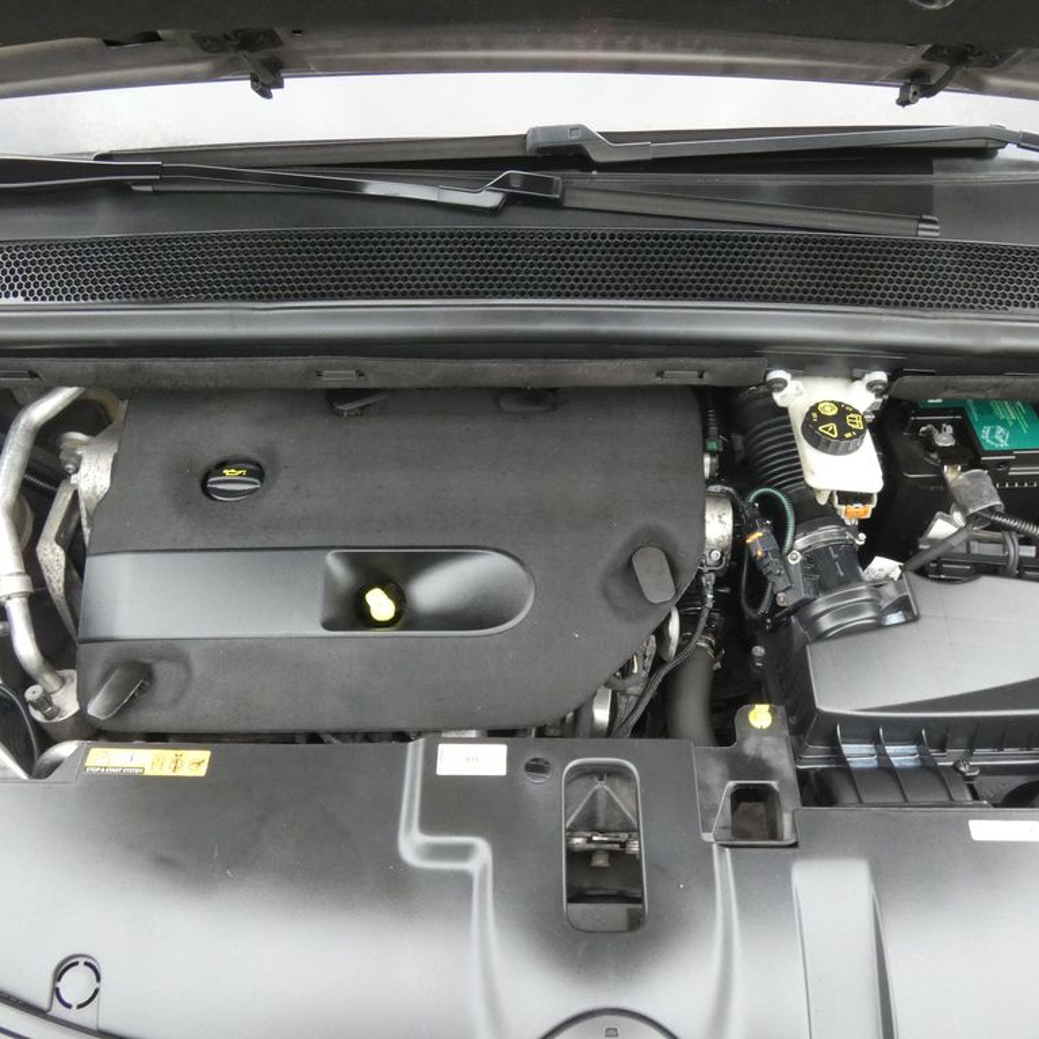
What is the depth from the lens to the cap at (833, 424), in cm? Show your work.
Edge pixels: (800, 428), (867, 428)
Actual size parallel to the image plane ≈ 6.5 cm
Size in the image = 867 − 800 = 67 px
Focal length ≈ 1000 px
Depth = focal length × actual size ÷ size in the image = 1000 × 6.5 ÷ 67 = 97.0 cm
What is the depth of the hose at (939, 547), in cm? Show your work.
Edge pixels: (905, 570), (975, 526)
Actual size parallel to the image plane ≈ 8.1 cm
Size in the image = √((975 − 905)² + (570 − 526)²) = 83 px
Depth = focal length × actual size ÷ size in the image = 1000 × 8.1 ÷ 83 = 97.6 cm
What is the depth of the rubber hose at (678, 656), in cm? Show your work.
Edge pixels: (714, 575), (621, 737)
Actual size parallel to the image plane ≈ 17.1 cm
Size in the image = √((714 − 621)² + (737 − 575)²) = 187 px
Depth = focal length × actual size ÷ size in the image = 1000 × 17.1 ÷ 187 = 91.4 cm
